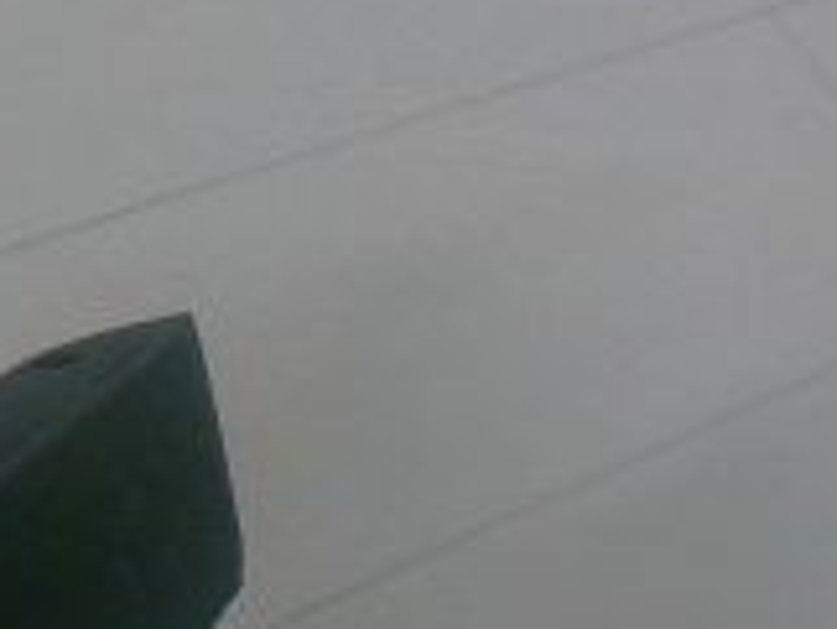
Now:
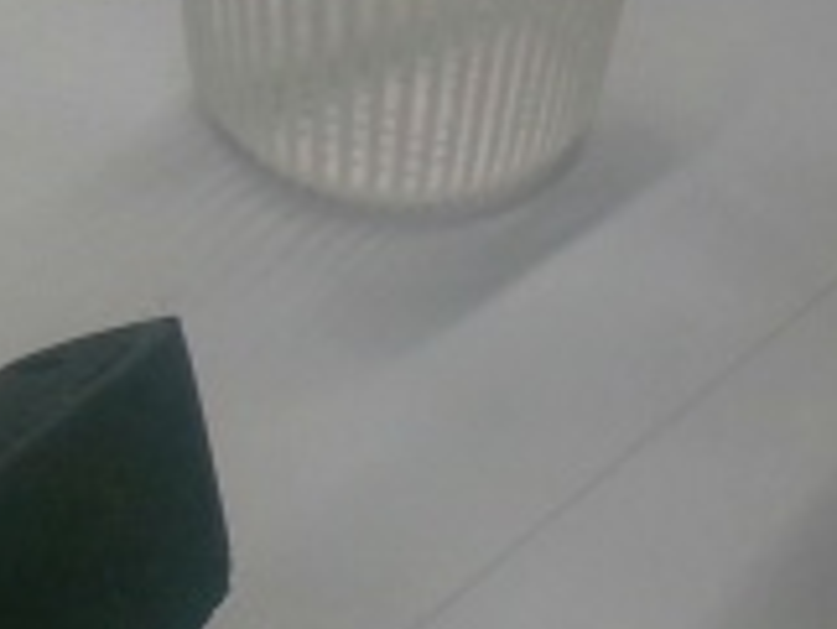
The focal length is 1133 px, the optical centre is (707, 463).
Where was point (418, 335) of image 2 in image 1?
out of view
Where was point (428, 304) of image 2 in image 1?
out of view
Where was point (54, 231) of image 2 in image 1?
out of view
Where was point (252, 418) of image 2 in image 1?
out of view
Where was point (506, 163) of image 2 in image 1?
out of view
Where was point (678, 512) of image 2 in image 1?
out of view
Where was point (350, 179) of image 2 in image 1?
out of view
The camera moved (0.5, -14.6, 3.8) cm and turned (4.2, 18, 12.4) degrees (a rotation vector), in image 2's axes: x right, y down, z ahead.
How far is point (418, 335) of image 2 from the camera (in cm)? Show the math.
In image 1: out of view, so can't triangulate
Depth: about 30.7 cm
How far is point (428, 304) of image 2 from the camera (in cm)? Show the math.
In image 1: out of view, so can't triangulate
Depth: about 31.5 cm
